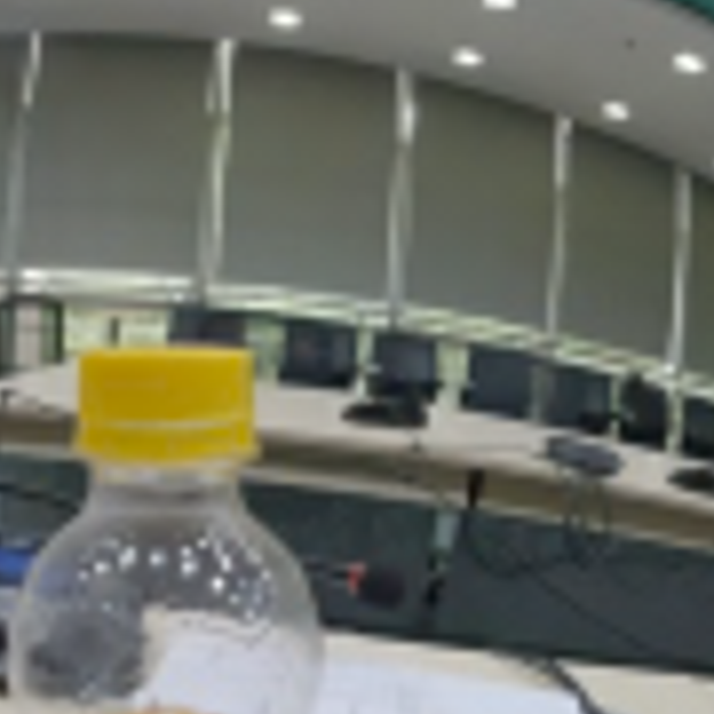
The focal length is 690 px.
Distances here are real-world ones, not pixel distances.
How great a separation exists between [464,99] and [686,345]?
281.2cm

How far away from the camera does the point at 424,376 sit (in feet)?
16.160

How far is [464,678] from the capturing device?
45.9cm

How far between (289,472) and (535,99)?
471.9 centimetres

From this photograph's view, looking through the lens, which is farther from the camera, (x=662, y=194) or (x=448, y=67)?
(x=662, y=194)

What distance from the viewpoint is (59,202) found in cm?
466.8

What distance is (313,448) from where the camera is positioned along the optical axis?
1.510 meters

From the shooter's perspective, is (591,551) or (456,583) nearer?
(591,551)

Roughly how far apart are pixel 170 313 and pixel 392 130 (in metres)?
2.223

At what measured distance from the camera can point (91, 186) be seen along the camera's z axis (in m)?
4.716

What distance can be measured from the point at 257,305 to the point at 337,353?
2.218ft

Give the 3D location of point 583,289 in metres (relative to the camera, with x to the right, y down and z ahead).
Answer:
(1.910, -0.649, 5.599)

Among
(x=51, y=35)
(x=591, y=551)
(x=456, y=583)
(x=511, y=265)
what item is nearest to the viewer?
(x=591, y=551)

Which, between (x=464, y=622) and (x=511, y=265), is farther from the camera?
(x=511, y=265)

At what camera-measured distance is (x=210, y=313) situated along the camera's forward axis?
4.695 m

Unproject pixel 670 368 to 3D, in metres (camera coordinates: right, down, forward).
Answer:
(2.864, -0.079, 5.825)

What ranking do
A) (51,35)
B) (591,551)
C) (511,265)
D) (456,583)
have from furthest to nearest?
(511,265) > (51,35) > (456,583) > (591,551)

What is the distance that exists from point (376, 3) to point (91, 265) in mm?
2745

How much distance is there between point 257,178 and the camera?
4.995 m

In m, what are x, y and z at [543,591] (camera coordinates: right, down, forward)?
(0.564, 0.628, 1.882)

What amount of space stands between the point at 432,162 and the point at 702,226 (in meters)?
2.719

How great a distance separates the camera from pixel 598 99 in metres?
4.819

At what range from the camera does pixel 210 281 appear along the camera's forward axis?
16.274 feet
